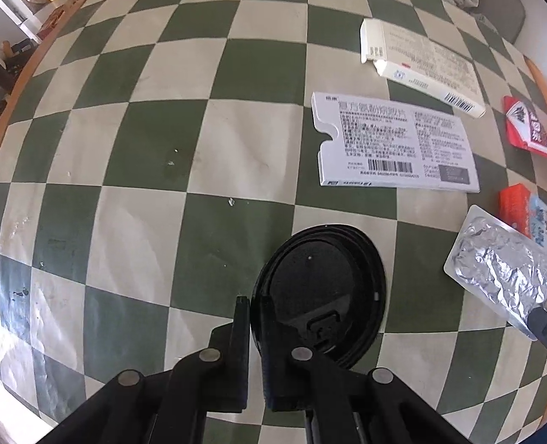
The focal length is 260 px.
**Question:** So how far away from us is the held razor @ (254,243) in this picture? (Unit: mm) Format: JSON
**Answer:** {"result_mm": null}

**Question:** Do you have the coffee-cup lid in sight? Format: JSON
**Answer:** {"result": true}

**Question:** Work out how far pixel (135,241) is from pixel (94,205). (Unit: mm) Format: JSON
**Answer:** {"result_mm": 55}

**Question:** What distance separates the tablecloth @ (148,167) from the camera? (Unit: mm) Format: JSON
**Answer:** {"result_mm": 196}

